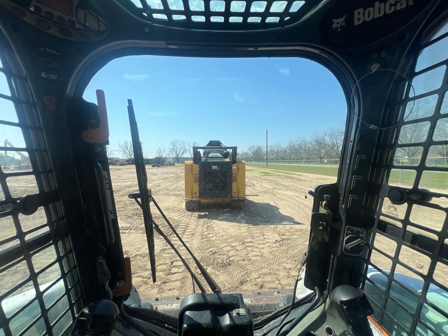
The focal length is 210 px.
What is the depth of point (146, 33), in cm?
59.4
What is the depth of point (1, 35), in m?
0.510
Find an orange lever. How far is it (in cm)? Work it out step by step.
Position in the image: (102, 121)
Edges: (95, 143), (104, 91)
Span in the image = sqrt((104 - 95)^2 + (143 - 91)^2) = 53 px
True span ≈ 15.2 cm
Depth = focal length * true span / span in the image = 210 * 15.2 / 53 = 60.2 cm
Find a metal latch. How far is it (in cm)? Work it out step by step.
Position in the image: (322, 218)
Edges: (320, 194), (324, 241)
Span in the image = sqrt((324 - 320)^2 + (241 - 194)^2) = 47 px
True span ≈ 14.8 cm
Depth = focal length * true span / span in the image = 210 * 14.8 / 47 = 66.1 cm
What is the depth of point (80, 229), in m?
0.619
